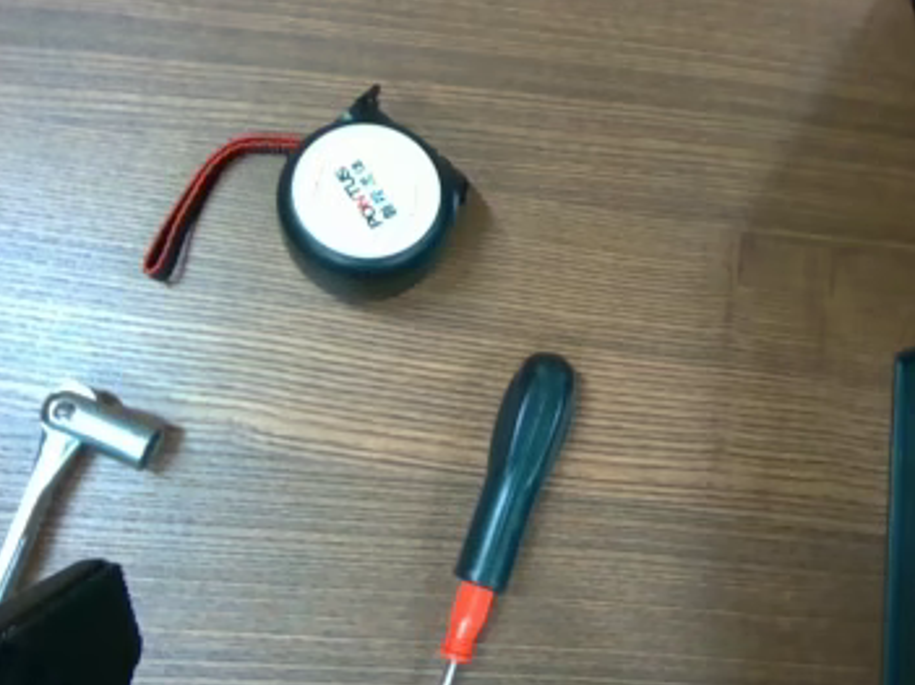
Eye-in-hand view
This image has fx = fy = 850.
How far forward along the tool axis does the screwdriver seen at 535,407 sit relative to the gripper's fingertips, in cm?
15.5 cm
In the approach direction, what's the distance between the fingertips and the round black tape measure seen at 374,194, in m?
0.175 m
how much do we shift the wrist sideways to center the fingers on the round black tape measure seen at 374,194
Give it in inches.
left by 2.0 in
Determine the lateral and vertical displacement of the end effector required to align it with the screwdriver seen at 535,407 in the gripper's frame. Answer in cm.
left by 0.1 cm, down by 7.6 cm
